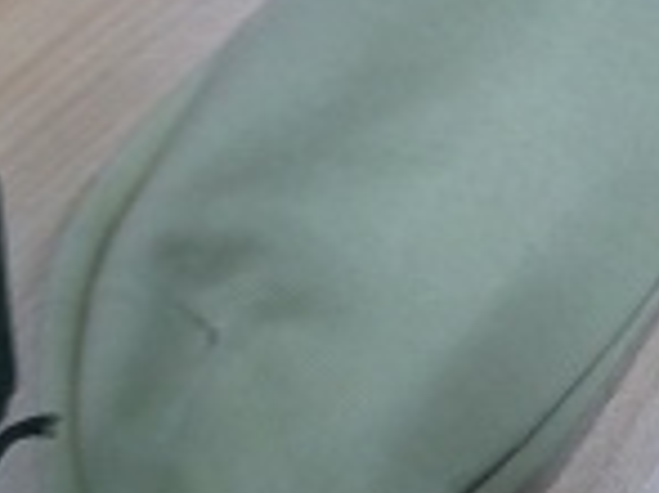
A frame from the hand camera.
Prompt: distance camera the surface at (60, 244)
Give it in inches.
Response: 5.8

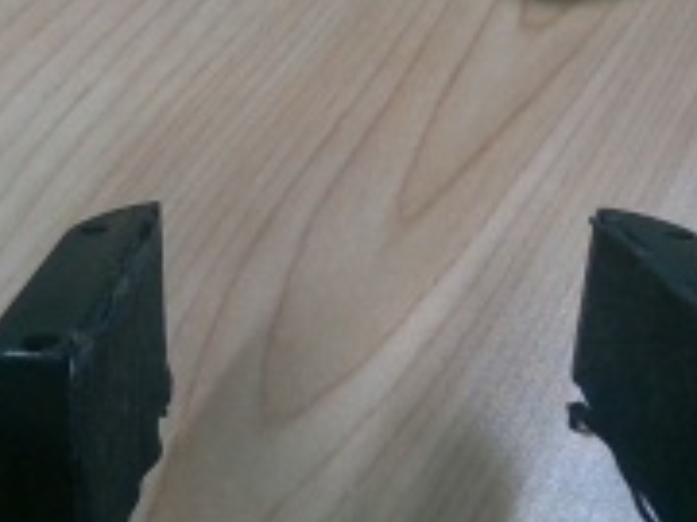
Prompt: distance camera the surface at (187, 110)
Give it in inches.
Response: 5.6

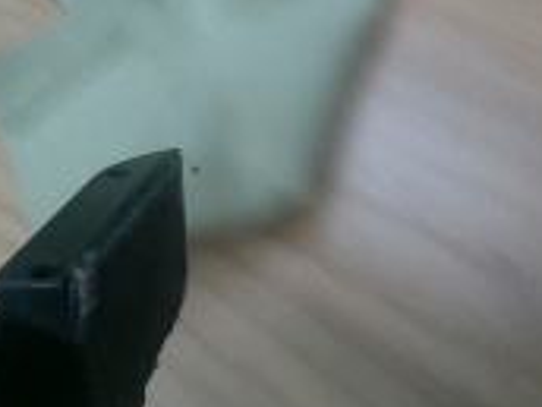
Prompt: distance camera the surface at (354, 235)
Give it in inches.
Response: 5.2

